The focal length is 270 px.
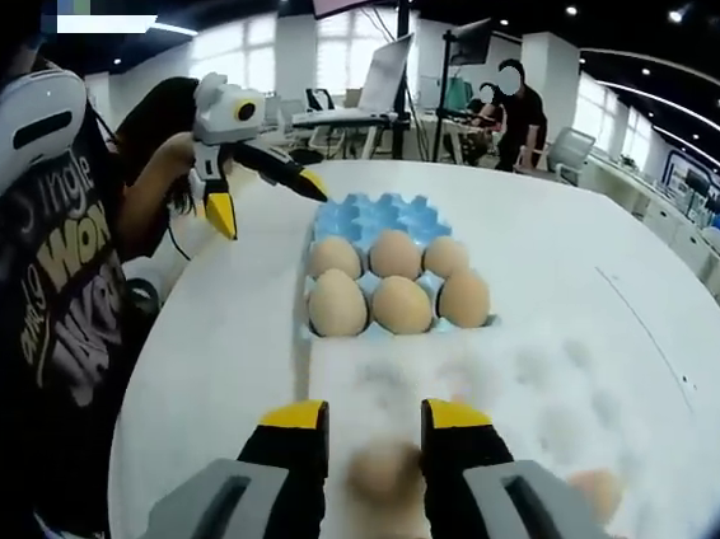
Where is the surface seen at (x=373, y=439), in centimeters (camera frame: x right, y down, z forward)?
(0.6, 8.5, 11.6)

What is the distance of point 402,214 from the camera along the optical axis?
0.311 m

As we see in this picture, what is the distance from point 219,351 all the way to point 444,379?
0.167m

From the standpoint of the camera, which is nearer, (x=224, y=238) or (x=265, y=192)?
(x=224, y=238)

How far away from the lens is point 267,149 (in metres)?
0.300

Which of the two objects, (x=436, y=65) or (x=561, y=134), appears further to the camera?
(x=436, y=65)

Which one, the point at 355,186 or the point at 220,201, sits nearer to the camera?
the point at 220,201

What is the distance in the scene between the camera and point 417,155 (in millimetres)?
1999

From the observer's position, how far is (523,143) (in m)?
1.779

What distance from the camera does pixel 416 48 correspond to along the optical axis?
114.82 inches

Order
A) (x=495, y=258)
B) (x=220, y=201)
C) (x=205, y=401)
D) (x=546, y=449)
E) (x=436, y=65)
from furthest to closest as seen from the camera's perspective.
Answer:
(x=436, y=65) → (x=495, y=258) → (x=220, y=201) → (x=205, y=401) → (x=546, y=449)

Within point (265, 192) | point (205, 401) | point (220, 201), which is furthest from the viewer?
point (265, 192)

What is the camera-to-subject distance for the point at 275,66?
10.080 ft

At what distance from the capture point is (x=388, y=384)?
0.469 feet

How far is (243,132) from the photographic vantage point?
10.18 inches

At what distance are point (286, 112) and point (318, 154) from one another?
11.497 feet

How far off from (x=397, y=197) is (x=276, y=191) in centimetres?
23.3

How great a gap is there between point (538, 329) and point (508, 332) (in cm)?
3.2

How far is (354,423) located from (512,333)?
129 mm

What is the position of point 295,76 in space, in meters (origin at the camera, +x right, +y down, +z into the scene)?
(-1.003, -2.894, 3.204)

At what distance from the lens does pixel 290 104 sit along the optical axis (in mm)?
3290

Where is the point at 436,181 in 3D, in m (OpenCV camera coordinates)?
(0.157, -0.184, 0.520)

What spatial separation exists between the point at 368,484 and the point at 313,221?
1.028 ft
